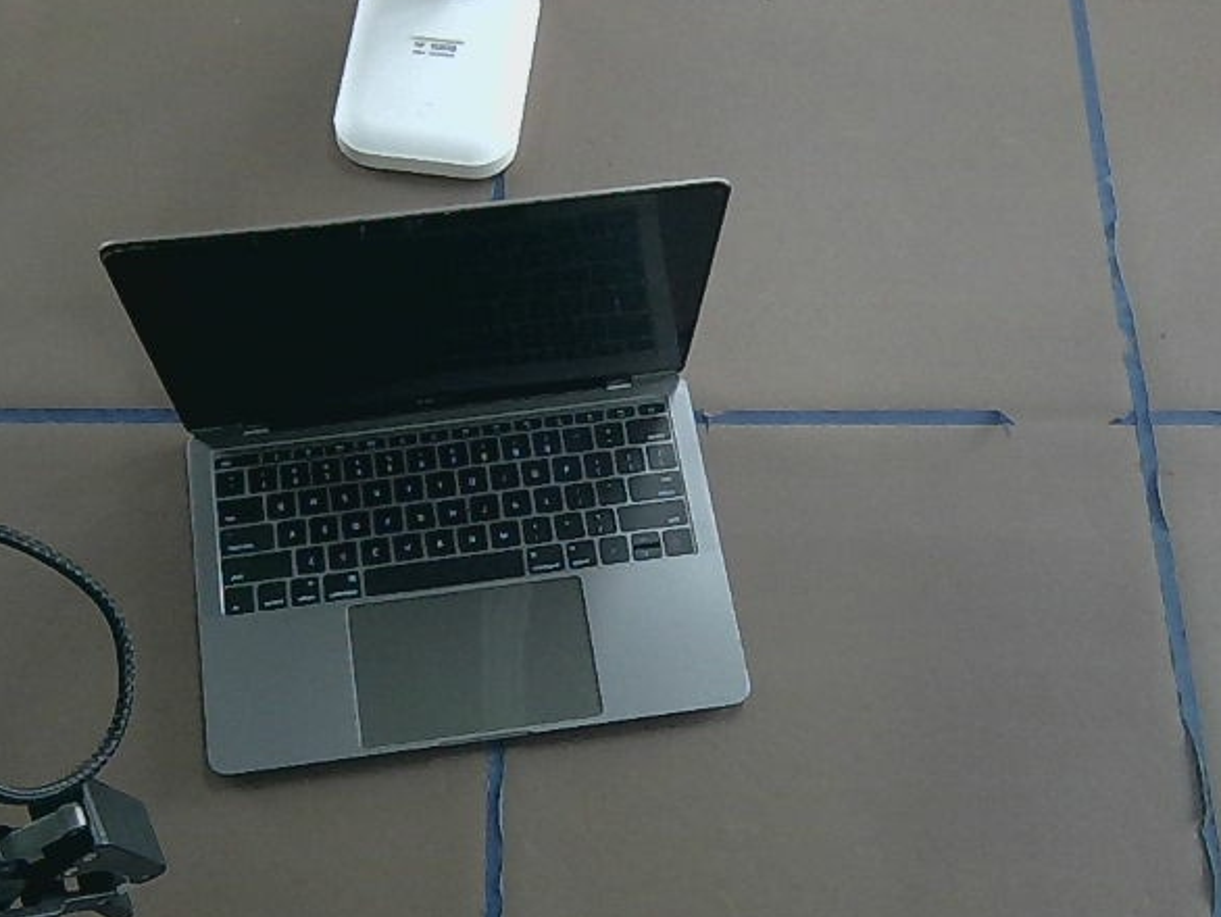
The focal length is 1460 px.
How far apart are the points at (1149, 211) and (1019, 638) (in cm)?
31.8
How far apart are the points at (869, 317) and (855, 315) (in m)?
0.009
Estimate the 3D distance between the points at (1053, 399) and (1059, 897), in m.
0.308
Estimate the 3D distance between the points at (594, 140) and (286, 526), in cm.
34.3
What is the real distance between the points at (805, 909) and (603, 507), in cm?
25.7
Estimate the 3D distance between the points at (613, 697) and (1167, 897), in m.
0.321
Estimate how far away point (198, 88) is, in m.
0.984
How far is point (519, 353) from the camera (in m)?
0.900
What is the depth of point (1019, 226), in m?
0.948
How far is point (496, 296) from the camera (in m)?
0.904
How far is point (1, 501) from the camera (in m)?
0.876
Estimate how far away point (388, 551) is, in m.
0.855
